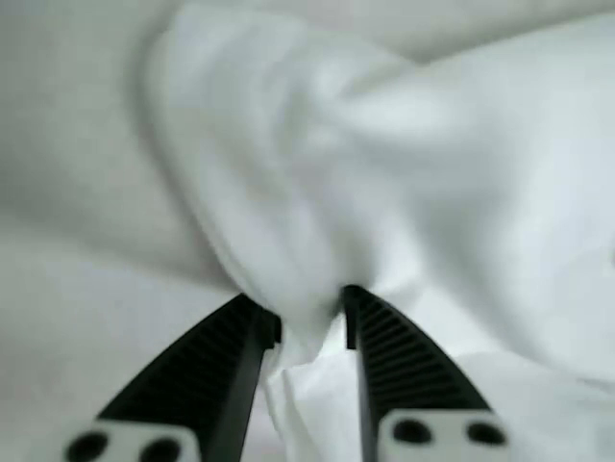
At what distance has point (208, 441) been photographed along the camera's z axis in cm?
9.0

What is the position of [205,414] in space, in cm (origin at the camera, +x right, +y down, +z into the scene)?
(-2.3, 4.0, 9.6)

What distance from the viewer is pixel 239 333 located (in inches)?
4.87

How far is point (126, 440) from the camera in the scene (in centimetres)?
8.5

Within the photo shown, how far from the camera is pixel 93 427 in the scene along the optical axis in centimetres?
8.8

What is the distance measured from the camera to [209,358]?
4.45 inches

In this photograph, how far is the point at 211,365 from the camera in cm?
11.1

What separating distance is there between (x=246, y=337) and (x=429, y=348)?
5.0 cm

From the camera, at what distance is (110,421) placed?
0.091m

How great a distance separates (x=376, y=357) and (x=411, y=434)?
2.5 centimetres

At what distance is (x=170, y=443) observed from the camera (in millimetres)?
86

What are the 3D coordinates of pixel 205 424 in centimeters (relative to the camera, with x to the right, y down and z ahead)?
(-2.2, 4.2, 9.4)

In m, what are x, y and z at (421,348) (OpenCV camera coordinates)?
(0.031, 0.031, 0.117)

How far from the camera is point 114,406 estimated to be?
96 mm
